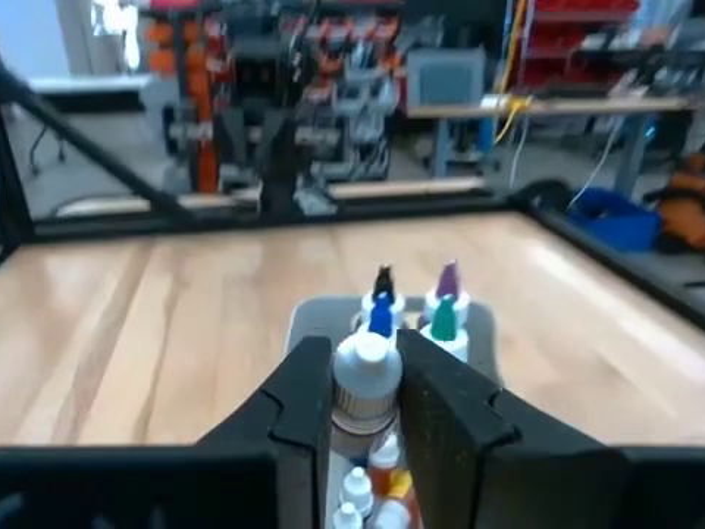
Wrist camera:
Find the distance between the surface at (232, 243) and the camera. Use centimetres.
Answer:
62.9
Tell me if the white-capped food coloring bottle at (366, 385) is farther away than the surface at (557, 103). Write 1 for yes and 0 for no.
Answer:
0
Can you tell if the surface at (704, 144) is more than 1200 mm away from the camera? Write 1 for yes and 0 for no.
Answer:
1
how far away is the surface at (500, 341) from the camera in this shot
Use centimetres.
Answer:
44.2
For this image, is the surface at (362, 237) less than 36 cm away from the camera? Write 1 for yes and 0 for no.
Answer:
0
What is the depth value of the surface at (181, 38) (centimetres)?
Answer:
214.5
